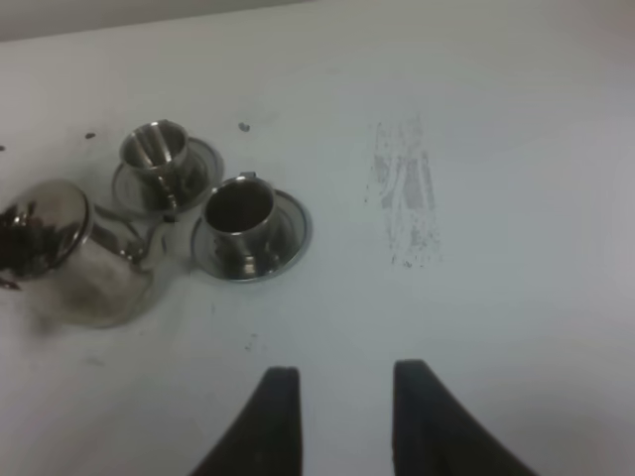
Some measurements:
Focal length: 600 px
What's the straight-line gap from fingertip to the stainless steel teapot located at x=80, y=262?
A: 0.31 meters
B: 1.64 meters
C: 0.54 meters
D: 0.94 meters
A
